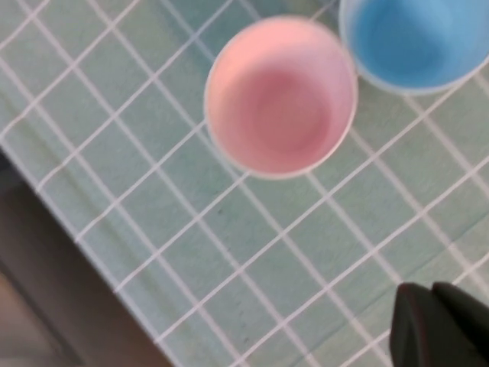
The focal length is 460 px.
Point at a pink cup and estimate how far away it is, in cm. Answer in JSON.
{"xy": [280, 95], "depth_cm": 32.1}
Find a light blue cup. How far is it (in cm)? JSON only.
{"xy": [416, 42], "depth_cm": 30.6}
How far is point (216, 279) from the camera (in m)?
0.340
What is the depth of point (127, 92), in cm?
34.6
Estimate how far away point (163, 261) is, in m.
0.346
